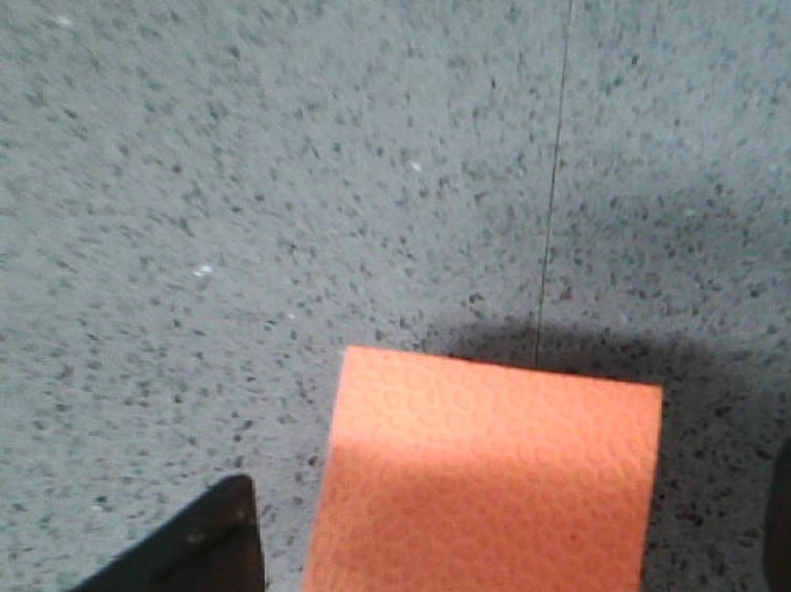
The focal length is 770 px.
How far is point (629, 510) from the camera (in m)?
0.14
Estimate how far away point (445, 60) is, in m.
0.23
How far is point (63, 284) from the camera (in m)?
0.22
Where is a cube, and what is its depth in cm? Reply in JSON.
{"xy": [481, 526], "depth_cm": 14.0}
